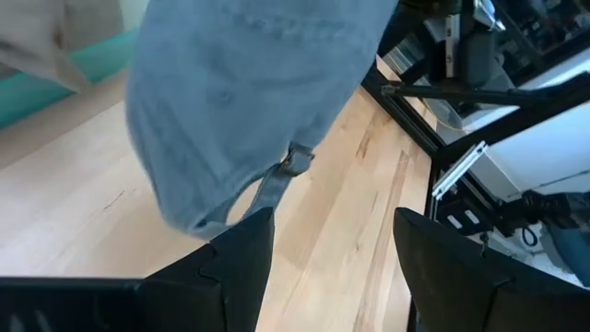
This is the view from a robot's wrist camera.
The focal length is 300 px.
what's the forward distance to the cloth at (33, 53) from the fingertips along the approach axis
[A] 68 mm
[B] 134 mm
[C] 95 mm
C
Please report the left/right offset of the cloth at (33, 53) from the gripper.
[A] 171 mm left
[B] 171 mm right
A
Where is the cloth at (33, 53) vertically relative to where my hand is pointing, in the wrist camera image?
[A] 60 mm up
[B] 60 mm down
A
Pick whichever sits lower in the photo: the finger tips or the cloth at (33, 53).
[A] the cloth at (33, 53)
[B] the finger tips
B
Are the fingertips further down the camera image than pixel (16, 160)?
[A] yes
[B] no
A
